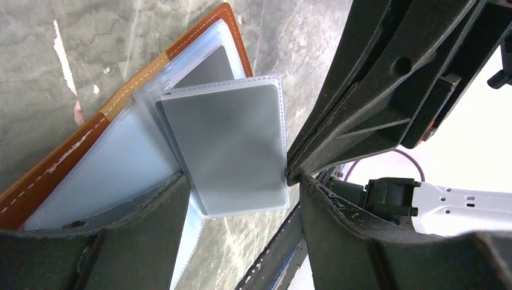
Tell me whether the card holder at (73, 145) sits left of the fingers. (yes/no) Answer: yes
